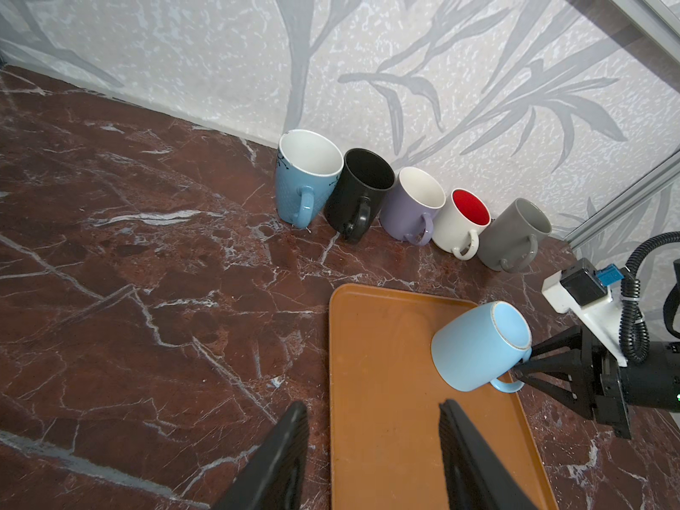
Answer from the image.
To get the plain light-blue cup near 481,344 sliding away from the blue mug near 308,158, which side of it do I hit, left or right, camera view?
Left.
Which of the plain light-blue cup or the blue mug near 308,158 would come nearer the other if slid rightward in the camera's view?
The blue mug.
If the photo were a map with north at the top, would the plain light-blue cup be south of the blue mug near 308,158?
Yes.
